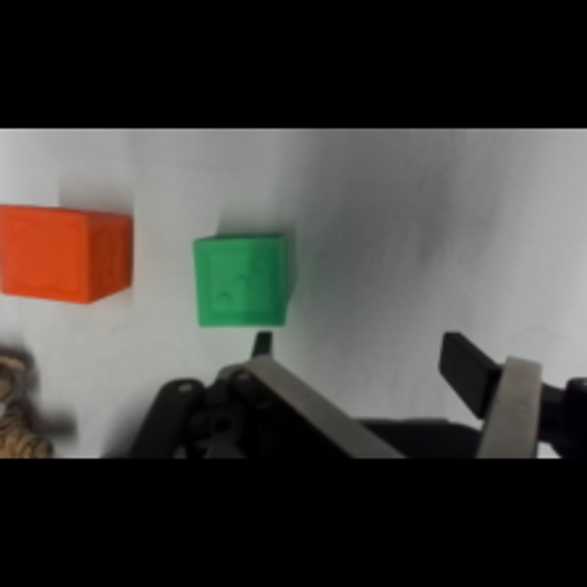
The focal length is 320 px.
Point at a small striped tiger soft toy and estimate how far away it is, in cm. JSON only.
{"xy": [17, 441], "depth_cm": 23.0}
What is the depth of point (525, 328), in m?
0.24
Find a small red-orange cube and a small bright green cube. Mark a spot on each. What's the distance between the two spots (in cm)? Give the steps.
Small red-orange cube: pixel (45, 252), depth ≈ 18.4 cm
Small bright green cube: pixel (242, 281), depth ≈ 18.4 cm
Gap in the image plane ≈ 11.6 cm
Depth gap = 18.4 − 18.4 = 0.0 cm
Straight-line distance = √(gap in the image plane² + depth gap²) = √(11.6² + 0.0²) = 11.6 cm
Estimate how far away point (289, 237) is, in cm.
22.9
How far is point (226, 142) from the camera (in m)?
0.22
